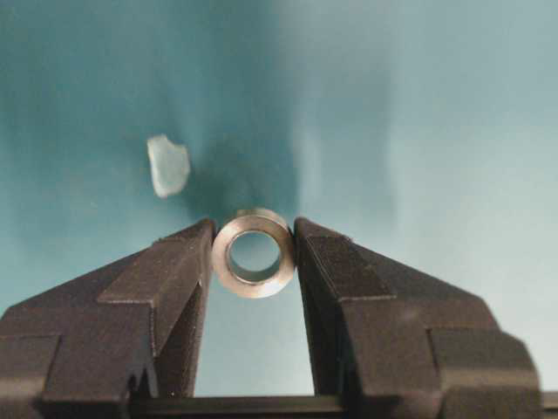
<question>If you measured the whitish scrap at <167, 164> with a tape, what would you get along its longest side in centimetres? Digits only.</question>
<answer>1.9</answer>
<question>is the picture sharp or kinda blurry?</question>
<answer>a bit soft and blurry</answer>
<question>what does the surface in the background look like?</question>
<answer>a plain, pale blue-green surface</answer>
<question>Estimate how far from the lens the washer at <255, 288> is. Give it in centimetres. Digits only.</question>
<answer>16.3</answer>
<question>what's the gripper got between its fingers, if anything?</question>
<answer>it has a small, pale ring-shaped object between its fingertips.</answer>
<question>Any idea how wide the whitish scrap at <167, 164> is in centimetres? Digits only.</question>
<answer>1.2</answer>
